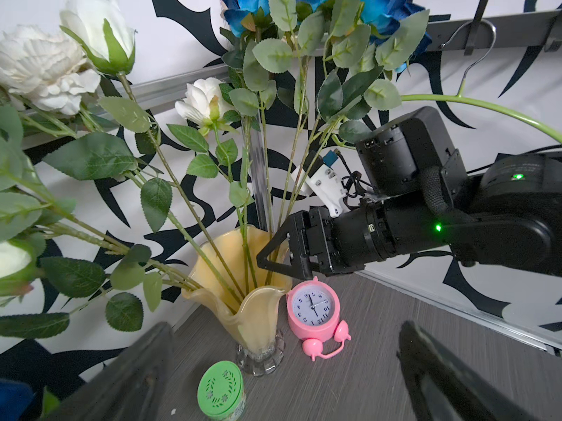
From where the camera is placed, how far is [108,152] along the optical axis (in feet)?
0.73

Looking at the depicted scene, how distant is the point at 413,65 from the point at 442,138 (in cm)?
24.7

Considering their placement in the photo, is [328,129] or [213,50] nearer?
[328,129]

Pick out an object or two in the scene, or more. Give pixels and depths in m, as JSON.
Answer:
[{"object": "vase", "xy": [251, 321], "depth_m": 0.309}]

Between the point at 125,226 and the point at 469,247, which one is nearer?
the point at 469,247

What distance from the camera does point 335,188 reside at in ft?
0.94

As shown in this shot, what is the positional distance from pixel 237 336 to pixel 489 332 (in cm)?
46.8

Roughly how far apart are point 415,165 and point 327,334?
1.182 feet

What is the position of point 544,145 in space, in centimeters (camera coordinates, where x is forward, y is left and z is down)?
(33.6, -38.1, -8.8)

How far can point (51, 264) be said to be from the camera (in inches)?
7.13

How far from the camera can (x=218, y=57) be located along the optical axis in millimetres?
456

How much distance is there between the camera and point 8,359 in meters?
0.31

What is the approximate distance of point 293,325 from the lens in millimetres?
452

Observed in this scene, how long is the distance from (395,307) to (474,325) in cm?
13.9

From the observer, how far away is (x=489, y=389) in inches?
2.65

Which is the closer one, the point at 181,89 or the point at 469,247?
the point at 469,247

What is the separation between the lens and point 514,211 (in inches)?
6.00

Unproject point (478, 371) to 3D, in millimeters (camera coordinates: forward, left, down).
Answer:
(403, -332, 253)
